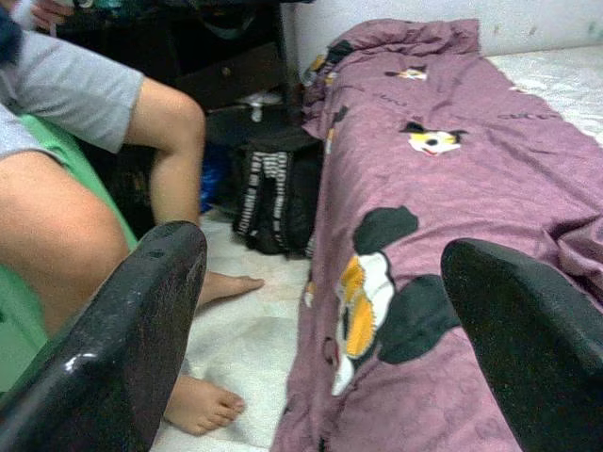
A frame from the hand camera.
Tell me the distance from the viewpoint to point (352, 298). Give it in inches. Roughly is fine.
20 in
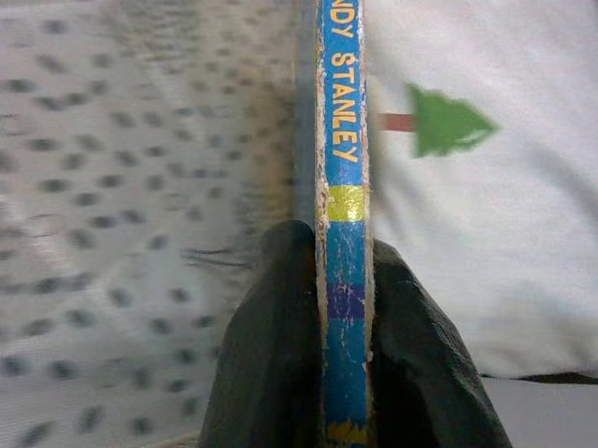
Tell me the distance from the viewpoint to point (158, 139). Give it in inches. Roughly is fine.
7 in
